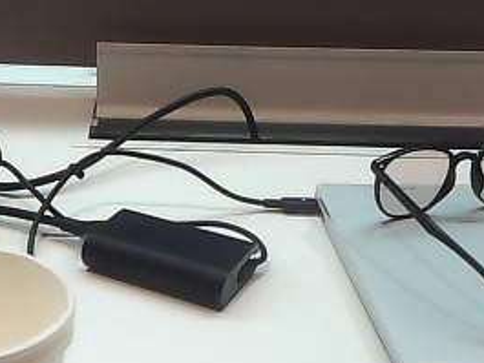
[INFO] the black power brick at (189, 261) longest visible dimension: 10 centimeters.
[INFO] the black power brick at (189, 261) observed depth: 45 centimeters.
